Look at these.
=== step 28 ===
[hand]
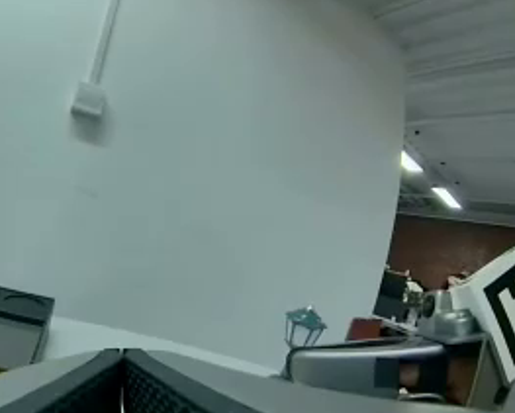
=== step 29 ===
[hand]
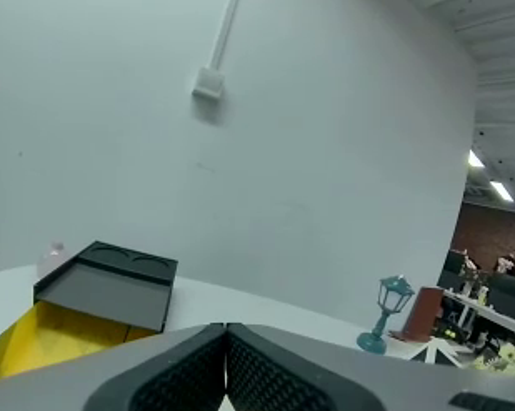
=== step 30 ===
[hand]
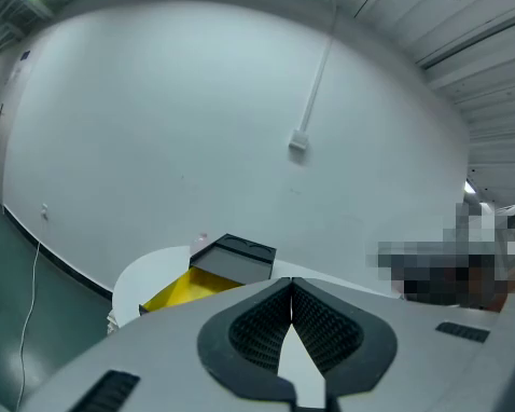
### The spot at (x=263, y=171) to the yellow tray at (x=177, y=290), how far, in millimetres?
Approx. 658 mm.

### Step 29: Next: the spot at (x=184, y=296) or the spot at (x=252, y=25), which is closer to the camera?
The spot at (x=184, y=296).

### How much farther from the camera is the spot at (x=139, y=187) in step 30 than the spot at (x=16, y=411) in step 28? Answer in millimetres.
795 mm.

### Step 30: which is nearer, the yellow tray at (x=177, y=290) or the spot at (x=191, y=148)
The yellow tray at (x=177, y=290).

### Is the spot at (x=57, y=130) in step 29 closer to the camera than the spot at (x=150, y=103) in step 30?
Yes.

